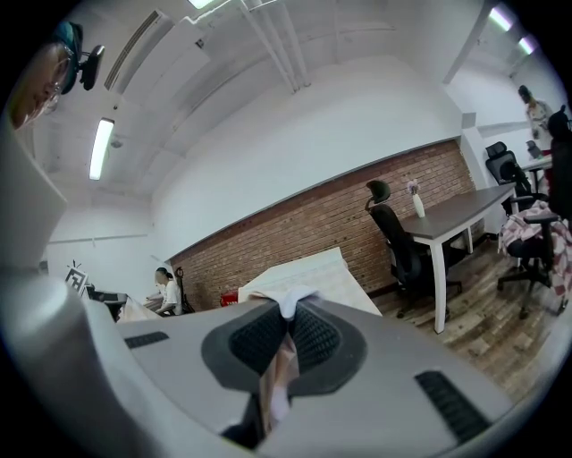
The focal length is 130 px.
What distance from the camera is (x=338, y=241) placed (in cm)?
146.3

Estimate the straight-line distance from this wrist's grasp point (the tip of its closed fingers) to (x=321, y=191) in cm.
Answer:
152.2

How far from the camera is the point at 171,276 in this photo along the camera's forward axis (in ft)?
5.759

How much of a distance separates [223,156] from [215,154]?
0.664 feet

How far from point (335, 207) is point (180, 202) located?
259.0cm

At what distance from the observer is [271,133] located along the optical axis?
1.496 meters

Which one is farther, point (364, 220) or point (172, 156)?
point (172, 156)

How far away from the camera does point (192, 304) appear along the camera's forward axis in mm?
2384

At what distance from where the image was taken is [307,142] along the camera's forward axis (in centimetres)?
137.6

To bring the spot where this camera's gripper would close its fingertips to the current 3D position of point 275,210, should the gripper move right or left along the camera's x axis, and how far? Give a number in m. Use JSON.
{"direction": "left", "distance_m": 0.147}

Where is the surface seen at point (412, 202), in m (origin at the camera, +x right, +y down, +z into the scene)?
(1.403, -0.299, 1.187)

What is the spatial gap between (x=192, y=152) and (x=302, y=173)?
2.119 m

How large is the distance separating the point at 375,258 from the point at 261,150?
1879 mm

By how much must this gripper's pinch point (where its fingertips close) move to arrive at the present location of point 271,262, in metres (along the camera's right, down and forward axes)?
(-0.212, 0.384, 1.618)

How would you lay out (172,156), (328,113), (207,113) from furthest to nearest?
1. (172,156)
2. (207,113)
3. (328,113)

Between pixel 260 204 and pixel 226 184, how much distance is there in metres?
0.627

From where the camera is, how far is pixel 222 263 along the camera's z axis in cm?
199.2

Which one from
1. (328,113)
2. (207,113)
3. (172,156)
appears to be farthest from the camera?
(172,156)

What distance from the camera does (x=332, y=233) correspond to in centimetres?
147.8

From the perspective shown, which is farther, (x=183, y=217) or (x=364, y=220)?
(x=183, y=217)

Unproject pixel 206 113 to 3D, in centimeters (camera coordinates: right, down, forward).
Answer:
(-124.6, -178.4, 150.3)

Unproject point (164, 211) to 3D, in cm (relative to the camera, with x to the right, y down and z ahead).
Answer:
(-269.2, -38.2, 230.9)

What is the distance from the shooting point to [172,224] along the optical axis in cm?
221.2

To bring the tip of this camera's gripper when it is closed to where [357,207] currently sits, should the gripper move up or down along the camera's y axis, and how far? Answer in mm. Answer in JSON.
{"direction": "up", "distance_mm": 297}

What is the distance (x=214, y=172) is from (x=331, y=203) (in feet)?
5.594

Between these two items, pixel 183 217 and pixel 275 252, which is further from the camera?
pixel 183 217

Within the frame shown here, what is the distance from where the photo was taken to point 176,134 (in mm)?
1580
